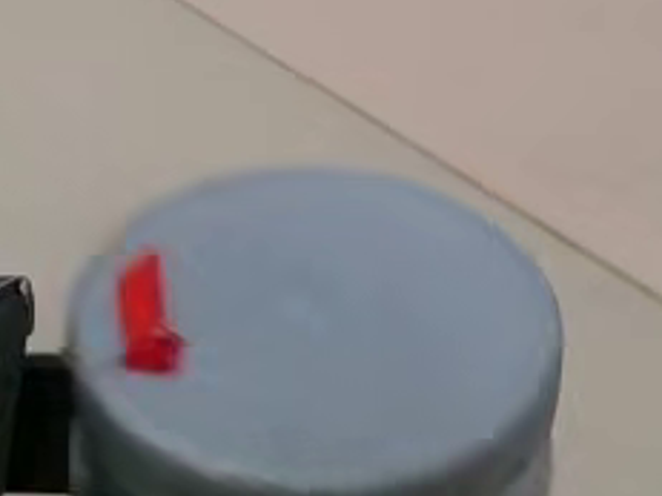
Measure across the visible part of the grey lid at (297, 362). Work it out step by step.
Actual span ~ 5.0 cm
Opposite edges: (73, 362), (560, 362)
Span in the image = 560 - 73 = 487 px
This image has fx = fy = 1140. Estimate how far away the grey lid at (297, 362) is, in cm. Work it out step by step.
Distance = focal length * actual span / span in the image = 1140 * 5.0 / 487 = 11.7 cm
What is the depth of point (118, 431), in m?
0.11
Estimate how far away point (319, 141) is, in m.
0.36
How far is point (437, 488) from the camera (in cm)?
10.7
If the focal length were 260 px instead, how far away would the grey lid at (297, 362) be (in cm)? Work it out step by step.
Distance = focal length * actual span / span in the image = 260 * 5.0 / 487 = 2.7 cm
